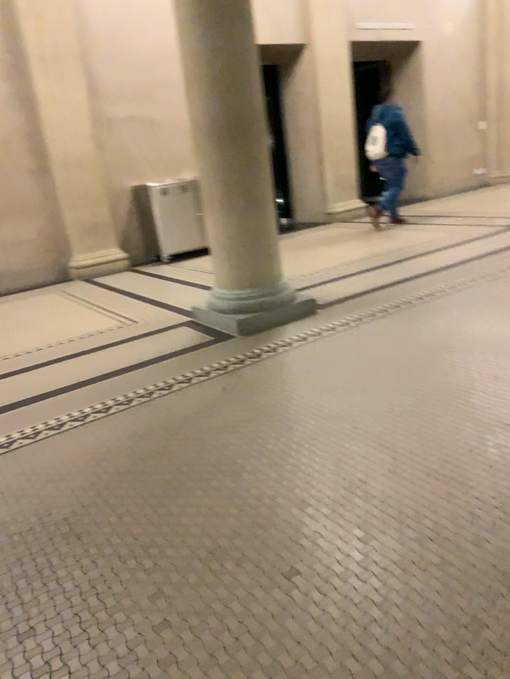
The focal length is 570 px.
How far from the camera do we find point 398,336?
3.50 m

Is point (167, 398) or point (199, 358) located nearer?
point (167, 398)

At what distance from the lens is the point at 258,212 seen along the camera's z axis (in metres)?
4.11

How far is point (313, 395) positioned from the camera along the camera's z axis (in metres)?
2.85

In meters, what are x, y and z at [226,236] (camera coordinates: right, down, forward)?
(-0.20, -0.69, 4.08)

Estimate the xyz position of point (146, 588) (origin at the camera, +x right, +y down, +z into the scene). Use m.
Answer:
(-0.33, 0.78, 1.71)

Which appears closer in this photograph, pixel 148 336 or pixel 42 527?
pixel 42 527

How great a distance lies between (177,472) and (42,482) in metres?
0.59

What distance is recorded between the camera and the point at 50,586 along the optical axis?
1782 mm

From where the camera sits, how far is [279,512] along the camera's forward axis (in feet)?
6.51

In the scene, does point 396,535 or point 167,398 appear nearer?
point 396,535

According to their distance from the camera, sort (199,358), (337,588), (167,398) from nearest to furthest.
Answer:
(337,588) → (167,398) → (199,358)

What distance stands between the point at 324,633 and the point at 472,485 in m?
0.82

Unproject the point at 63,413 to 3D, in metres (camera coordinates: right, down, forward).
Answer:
(-1.03, 0.45, 3.08)

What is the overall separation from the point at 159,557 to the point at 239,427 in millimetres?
888

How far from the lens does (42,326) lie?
16.0 ft

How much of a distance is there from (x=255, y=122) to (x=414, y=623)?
338 centimetres

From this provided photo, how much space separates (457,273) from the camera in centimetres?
478

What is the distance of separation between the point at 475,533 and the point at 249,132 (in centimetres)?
307

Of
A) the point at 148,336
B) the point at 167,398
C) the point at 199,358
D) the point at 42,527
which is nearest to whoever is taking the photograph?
the point at 42,527

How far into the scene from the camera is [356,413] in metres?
2.60

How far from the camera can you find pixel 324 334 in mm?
3727

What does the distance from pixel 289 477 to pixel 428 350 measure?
143 centimetres
